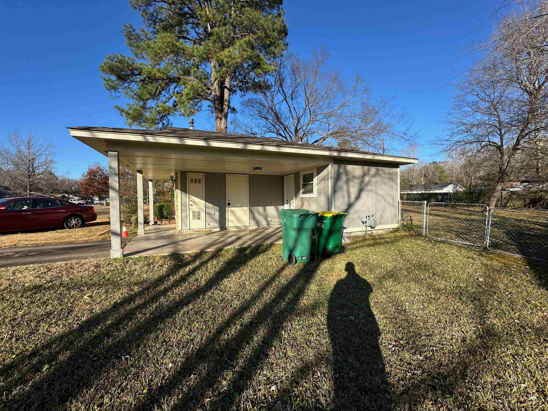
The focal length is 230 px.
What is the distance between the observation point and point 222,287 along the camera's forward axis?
3592 millimetres

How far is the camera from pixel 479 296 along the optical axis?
3283mm

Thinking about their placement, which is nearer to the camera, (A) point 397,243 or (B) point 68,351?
(B) point 68,351

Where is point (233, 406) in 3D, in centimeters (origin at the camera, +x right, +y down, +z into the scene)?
(-29, 144, 162)

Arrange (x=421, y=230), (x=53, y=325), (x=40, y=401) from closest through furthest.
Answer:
(x=40, y=401)
(x=53, y=325)
(x=421, y=230)

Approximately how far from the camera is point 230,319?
2692 mm

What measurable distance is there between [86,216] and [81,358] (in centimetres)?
935

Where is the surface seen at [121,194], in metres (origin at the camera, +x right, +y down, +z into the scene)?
(-10.33, -0.75, 15.35)

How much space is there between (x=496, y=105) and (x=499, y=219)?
5.95 metres

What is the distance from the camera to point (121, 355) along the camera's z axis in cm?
210

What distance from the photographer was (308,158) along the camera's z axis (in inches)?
247

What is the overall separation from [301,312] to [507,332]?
86.8 inches

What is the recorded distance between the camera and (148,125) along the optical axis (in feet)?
36.7

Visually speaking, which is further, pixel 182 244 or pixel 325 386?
pixel 182 244

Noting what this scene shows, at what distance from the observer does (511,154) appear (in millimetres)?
12433

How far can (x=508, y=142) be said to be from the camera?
13.1 metres

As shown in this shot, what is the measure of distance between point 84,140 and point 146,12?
11.0 metres

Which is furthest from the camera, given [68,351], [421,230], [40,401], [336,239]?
[421,230]

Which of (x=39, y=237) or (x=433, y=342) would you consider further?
(x=39, y=237)

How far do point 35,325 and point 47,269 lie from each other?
2.07 meters

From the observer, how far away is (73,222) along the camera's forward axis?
28.9 feet

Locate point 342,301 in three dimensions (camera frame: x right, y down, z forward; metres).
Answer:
(0.94, 1.33, 3.13)

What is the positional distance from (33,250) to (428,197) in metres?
30.8
